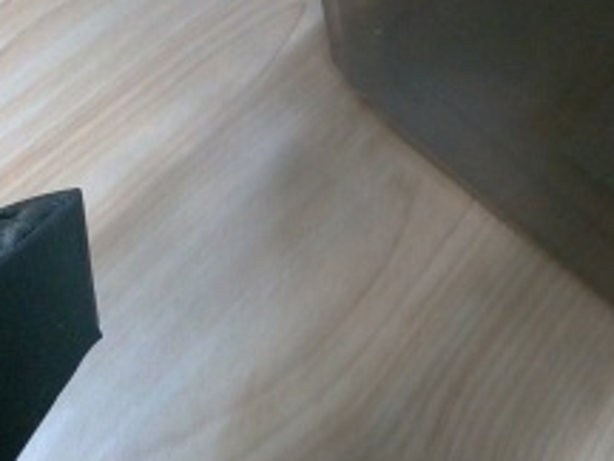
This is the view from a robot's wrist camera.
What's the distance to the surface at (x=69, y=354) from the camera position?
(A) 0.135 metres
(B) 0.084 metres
(B)
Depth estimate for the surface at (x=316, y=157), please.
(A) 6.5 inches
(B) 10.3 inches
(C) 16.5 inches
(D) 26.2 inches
(A)
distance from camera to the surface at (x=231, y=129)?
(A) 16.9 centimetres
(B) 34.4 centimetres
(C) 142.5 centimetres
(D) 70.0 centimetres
(A)
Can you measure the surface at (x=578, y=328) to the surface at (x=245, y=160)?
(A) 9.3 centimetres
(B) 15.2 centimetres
(A)
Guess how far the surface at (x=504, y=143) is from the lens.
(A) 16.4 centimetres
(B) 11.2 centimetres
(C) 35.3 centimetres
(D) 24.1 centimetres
(A)
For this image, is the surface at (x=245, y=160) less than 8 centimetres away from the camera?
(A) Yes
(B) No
(B)
